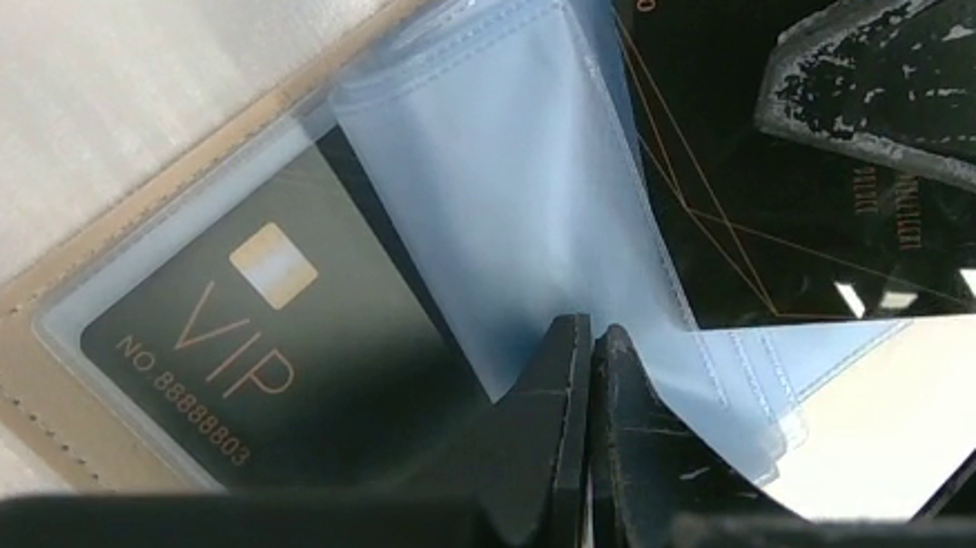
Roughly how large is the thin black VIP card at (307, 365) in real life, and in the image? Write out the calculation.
True size ≈ 4.6 cm
Edge pixels: (204, 232), (391, 473)
Apparent size = √((391 − 204)² + (473 − 232)²) = 305 px
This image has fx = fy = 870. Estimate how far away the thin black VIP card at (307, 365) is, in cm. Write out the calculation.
Depth = focal length × true size ÷ apparent size = 870 × 4.6 ÷ 305 = 13.1 cm
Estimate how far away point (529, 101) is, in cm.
13.9
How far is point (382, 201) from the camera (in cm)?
13.3
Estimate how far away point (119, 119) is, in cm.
12.4
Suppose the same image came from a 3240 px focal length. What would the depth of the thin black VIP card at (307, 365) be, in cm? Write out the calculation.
Depth = focal length × true size ÷ apparent size = 3240 × 4.6 ÷ 305 = 48.9 cm
